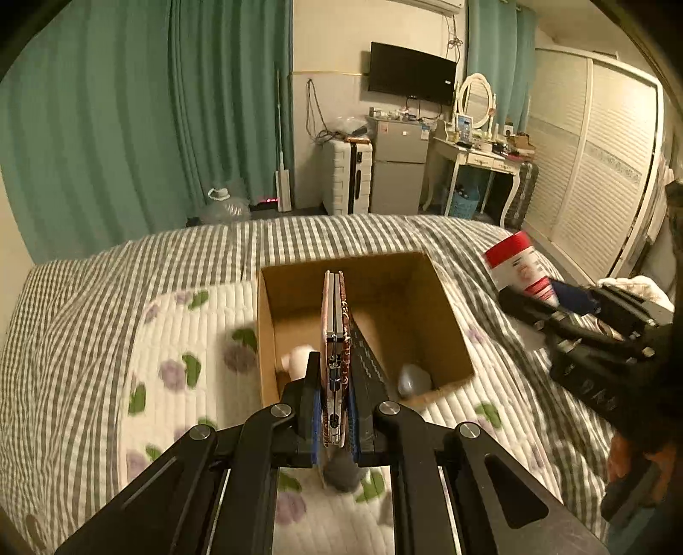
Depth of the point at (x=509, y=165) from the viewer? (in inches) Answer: 63.6 inches
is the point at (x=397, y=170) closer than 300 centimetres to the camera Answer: yes
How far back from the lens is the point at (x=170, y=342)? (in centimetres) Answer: 33.2 centimetres
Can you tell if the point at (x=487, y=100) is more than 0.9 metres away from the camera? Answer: yes
